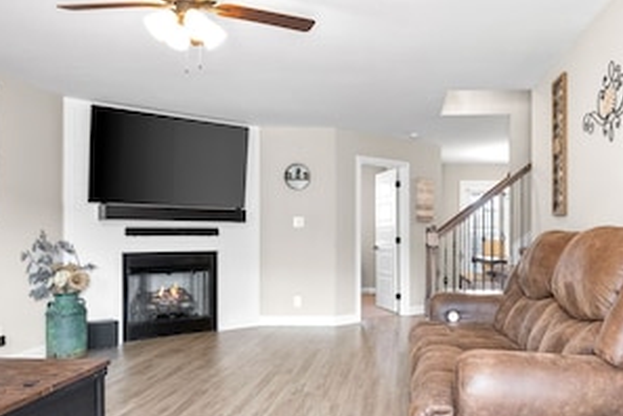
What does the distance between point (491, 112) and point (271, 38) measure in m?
2.45

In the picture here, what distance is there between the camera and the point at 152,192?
571 centimetres

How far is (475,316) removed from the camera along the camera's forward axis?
352cm

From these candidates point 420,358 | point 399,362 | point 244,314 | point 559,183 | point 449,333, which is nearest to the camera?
point 420,358

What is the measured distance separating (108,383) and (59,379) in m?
1.77

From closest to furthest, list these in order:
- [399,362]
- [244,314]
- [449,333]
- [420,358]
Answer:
1. [420,358]
2. [449,333]
3. [399,362]
4. [244,314]

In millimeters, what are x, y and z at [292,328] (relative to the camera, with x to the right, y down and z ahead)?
(-156, 1355, 6245)

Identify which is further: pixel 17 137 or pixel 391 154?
pixel 391 154

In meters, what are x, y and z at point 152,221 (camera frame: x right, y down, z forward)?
(-1.55, 0.15, 5.93)

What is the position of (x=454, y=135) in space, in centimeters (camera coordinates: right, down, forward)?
(186, -92, 691)

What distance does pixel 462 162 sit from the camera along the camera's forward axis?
31.1 ft

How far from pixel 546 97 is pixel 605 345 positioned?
289cm

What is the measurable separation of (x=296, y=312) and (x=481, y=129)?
3.09m

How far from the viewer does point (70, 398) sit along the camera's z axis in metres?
2.71

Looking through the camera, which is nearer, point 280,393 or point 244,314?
point 280,393

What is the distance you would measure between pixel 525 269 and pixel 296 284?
369 cm

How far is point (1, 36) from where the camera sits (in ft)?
12.8

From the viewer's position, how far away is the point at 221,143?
6110mm

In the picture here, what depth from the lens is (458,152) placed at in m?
8.33

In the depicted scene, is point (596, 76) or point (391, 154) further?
point (391, 154)

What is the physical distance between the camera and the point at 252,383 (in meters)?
4.07

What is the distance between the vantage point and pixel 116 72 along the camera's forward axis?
4.58 m

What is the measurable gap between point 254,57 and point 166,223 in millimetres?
2576
